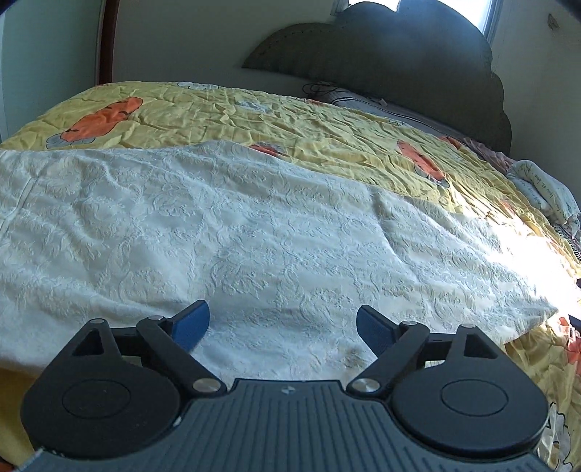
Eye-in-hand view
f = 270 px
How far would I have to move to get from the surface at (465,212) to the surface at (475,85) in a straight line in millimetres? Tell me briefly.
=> 1670 mm or so.
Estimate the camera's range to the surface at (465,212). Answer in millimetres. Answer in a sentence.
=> That's 366 mm.
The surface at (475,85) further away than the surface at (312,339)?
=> yes
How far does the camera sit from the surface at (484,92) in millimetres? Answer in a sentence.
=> Its depth is about 1286 mm.
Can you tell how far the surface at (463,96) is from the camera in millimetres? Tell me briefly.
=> Close to 1319 mm.
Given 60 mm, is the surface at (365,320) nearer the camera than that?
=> no
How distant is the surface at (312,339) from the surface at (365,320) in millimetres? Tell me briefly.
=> Roughly 40 mm.
